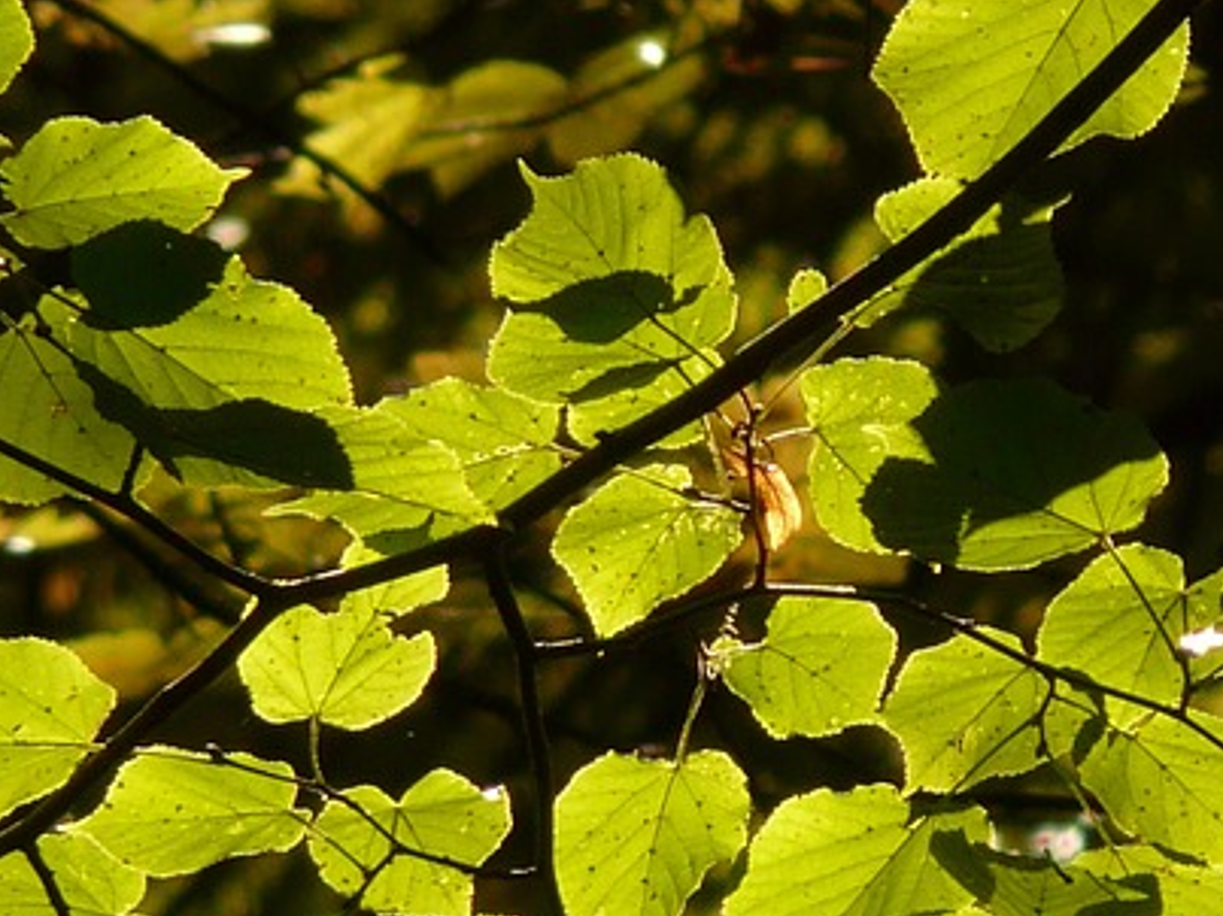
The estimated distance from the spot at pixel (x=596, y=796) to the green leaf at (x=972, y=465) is 140 millimeters.
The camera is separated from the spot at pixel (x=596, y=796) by 793 millimeters.
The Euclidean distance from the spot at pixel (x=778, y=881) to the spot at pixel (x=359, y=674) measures 122 millimeters.
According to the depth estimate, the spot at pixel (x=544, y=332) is 715 millimeters from the camera.
